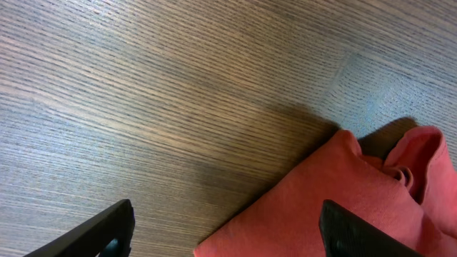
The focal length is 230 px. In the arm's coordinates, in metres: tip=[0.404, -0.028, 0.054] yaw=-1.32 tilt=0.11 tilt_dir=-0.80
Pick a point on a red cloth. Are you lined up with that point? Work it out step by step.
Red cloth: pixel (398, 192)
Going straight down, the gripper lands at: (217, 141)
Gap right in the image ≈ 0.104 m
Gap up in the image ≈ -0.017 m
Image right, in the arm's axes = (cos(yaw), sin(yaw)) = (cos(-1.32), sin(-1.32)) = (0.248, -0.969)
Image up, in the arm's axes = (-sin(yaw), cos(yaw)) = (0.969, 0.248)
Move = gap right × image right + gap up × image up = 0.104 × (0.248, -0.969) + (-0.017) × (0.969, 0.248) = (0.009, -0.105) m
New position = tip + move = (0.404, -0.028) + (0.009, -0.105) = (0.413, -0.133) m
Length of the move = √(0.009² + (-0.105)²) = 0.105 m
Lined up (within 0.02 m)? 0.105 ≥ 0.02, so no
